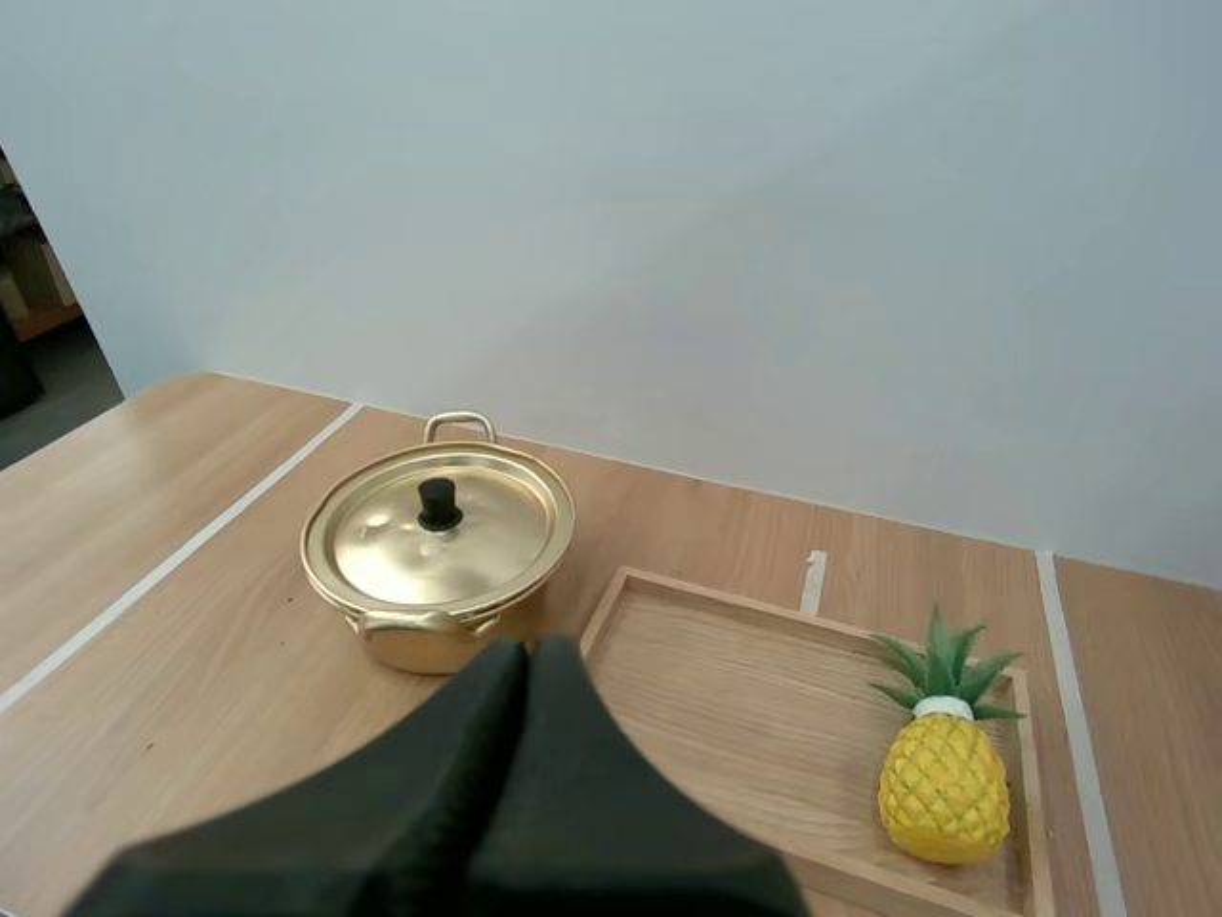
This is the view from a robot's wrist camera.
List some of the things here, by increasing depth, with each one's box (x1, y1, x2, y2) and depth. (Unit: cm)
yellow toy pineapple: [873, 608, 1022, 865]; 33.8 cm
wooden tray: [582, 569, 1054, 917]; 43.5 cm
gold pot with lid: [302, 411, 575, 674]; 44.9 cm

